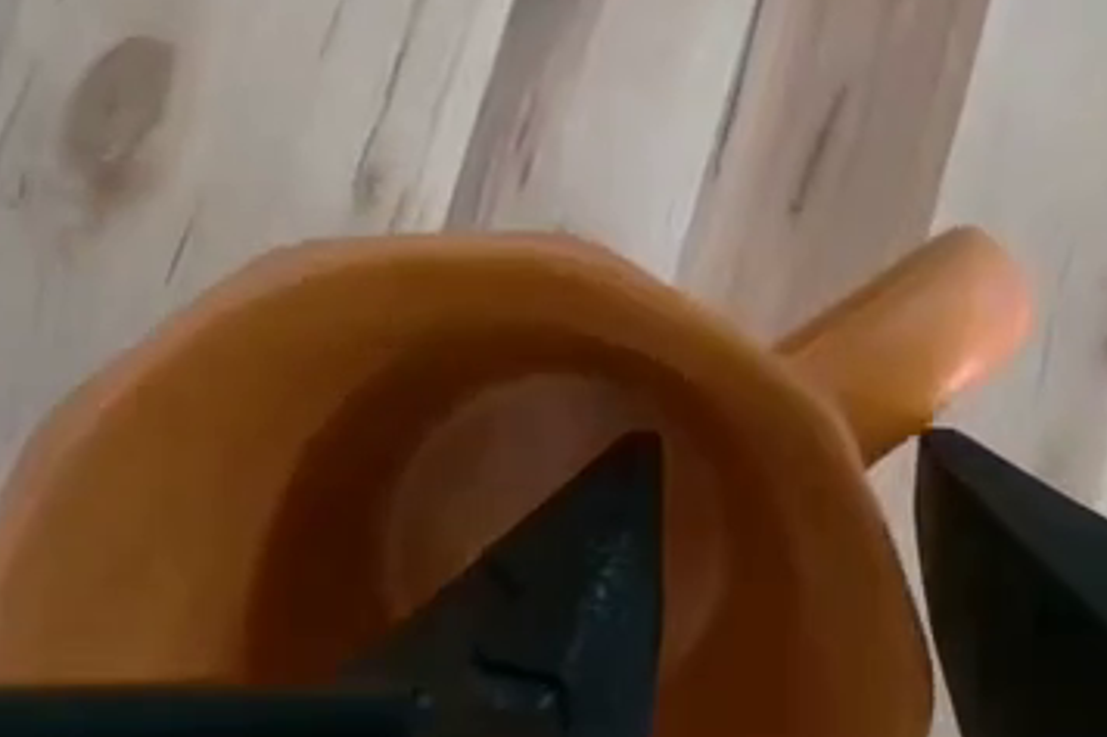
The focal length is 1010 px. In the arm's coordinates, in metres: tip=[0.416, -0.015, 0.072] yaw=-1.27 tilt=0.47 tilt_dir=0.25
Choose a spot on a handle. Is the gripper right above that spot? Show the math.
Handle: pixel (928, 324)
Where the gripper would land: (800, 471)
Offset right in the picture ≈ 0.015 m
Offset up in the picture ≈ 0.016 m
Picture right, in the arm's axes = (cos(yaw), sin(yaw)) = (cos(-1.27), sin(-1.27)) = (0.296, -0.955)
Picture up, in the arm's axes = (-sin(yaw), cos(yaw)) = (0.955, 0.296)
Move = offset right × picture right + offset up × picture up = 0.015 × (0.296, -0.955) + 0.016 × (0.955, 0.296) = (0.020, -0.010) m
New position = tip + move = (0.416, -0.015) + (0.020, -0.010) = (0.436, -0.025) m
Length of the move = √(0.020² + (-0.010)²) = 0.022 m
Lined up (within 0.02 m)? 0.022 ≥ 0.02, so no
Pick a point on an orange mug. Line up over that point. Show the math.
Orange mug: pixel (293, 458)
Where the gripper would land: (800, 471)
Offset right in the picture ≈ -0.059 m
Offset up in the picture ≈ 0.001 m
Picture right, in the arm's axes = (cos(yaw), sin(yaw)) = (cos(-1.27), sin(-1.27)) = (0.296, -0.955)
Picture up, in the arm's axes = (-sin(yaw), cos(yaw)) = (0.955, 0.296)
Move = offset right × picture right + offset up × picture up = -0.059 × (0.296, -0.955) + 0.001 × (0.955, 0.296) = (-0.017, 0.057) m
New position = tip + move = (0.416, -0.015) + (-0.017, 0.057) = (0.399, 0.042) m
Length of the move = √((-0.017)² + 0.057²) = 0.059 m
Lined up already (within 0.02 m)? 0.059 ≥ 0.02, so no
